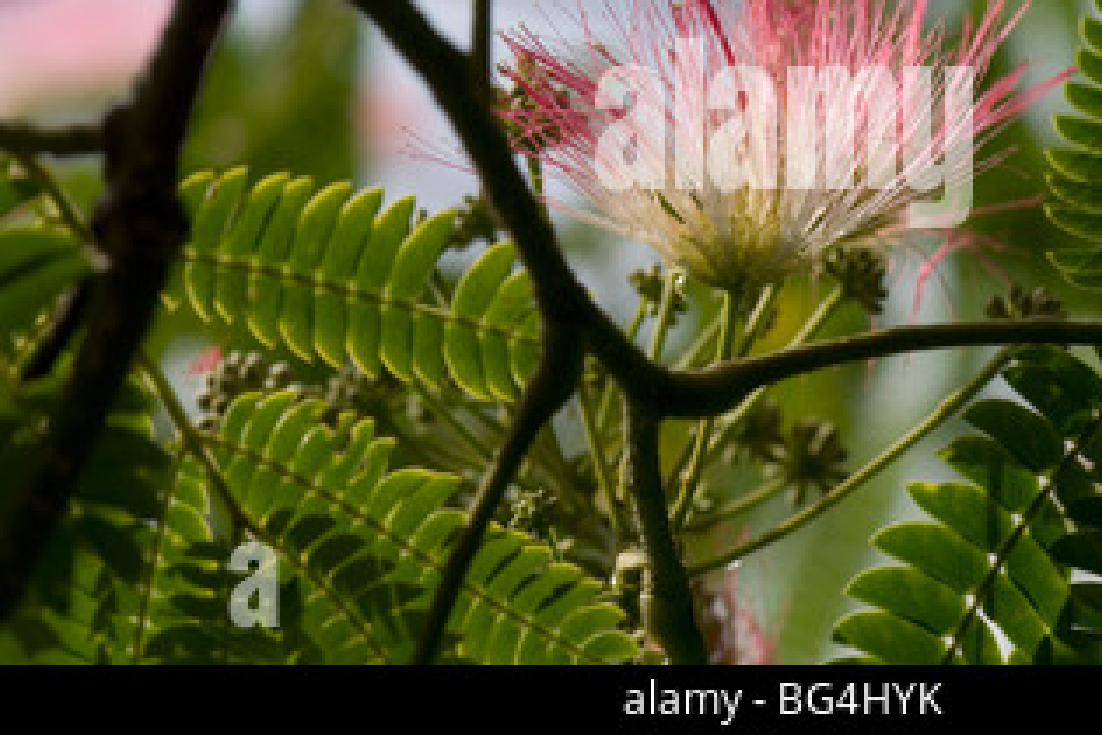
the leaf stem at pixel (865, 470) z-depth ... 260 mm
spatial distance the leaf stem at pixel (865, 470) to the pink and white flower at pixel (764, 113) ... 39 mm
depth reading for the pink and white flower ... 281 mm
